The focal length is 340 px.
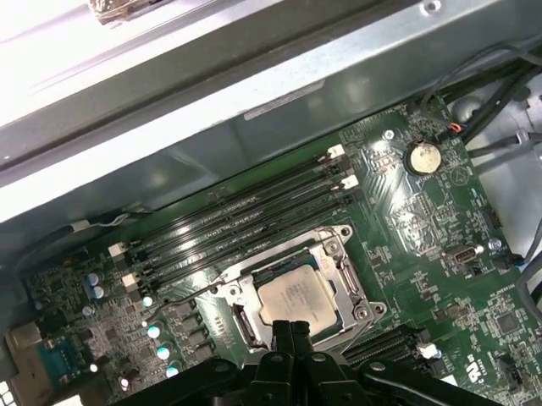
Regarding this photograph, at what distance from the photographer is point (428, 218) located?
8.69 inches

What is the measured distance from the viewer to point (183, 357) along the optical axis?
0.721 ft

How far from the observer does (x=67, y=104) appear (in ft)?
0.23

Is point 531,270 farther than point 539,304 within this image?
No

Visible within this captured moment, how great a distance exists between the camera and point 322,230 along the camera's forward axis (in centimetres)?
21.8

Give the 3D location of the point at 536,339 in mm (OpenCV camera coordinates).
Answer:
(177, 88, 220)

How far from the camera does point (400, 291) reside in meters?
0.22

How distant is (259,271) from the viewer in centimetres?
21.7

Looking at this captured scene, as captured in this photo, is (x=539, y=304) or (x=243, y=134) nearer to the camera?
(x=243, y=134)

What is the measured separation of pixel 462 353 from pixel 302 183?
15.4 centimetres

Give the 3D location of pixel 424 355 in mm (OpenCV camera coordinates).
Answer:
(95, 91, 203)

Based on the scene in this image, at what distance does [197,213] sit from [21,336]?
0.12 meters

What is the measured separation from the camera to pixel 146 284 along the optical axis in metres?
0.21

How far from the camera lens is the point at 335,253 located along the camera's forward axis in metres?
0.21

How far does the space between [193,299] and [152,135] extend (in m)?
0.17

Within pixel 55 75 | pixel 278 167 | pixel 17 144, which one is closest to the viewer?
pixel 17 144

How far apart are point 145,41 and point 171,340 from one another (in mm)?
215
